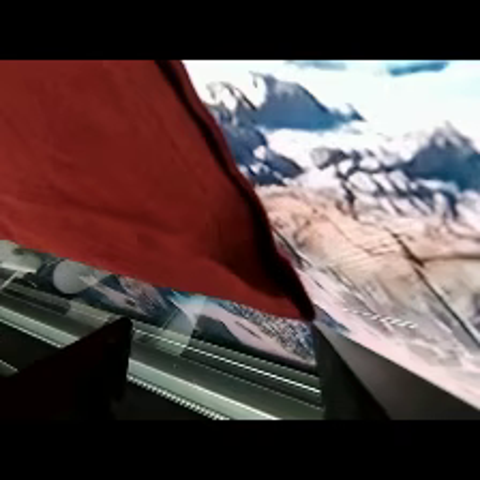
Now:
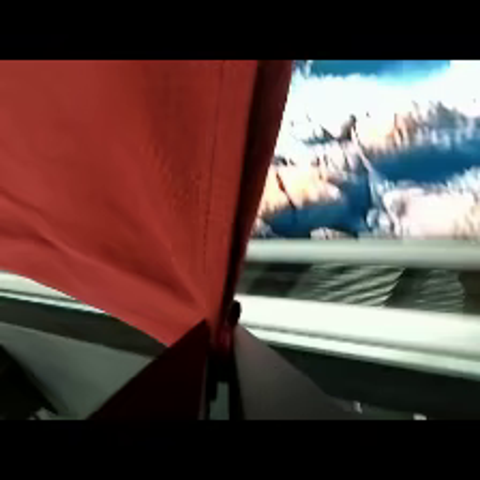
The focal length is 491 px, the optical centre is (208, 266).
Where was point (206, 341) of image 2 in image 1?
on the gripper
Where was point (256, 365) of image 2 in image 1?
on the gripper
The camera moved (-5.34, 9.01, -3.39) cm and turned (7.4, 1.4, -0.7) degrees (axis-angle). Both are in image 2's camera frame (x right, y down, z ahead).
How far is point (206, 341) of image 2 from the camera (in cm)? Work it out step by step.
In image 1: it moves with the camera, so can't triangulate
Depth by eye ≈ 14.3 cm
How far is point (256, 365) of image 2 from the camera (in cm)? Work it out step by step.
In image 1: it moves with the camera, so can't triangulate
Depth by eye ≈ 12.6 cm
